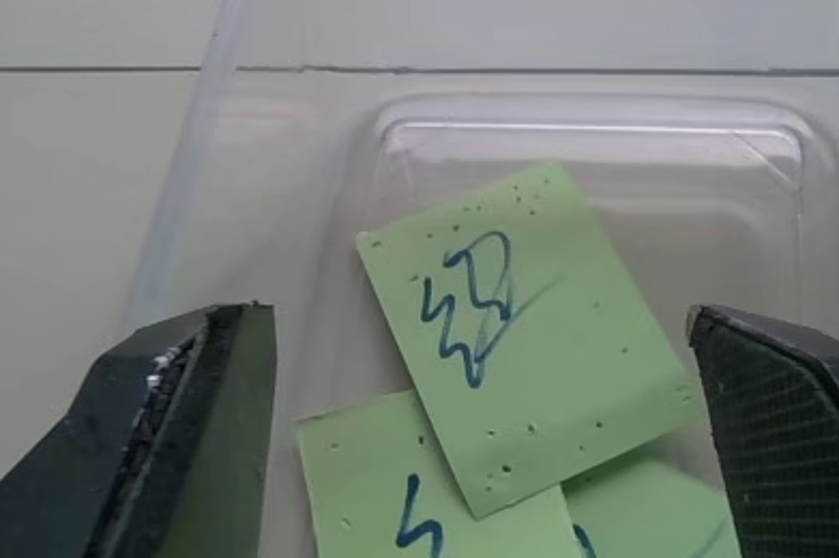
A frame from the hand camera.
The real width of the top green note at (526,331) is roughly 4.9 centimetres.
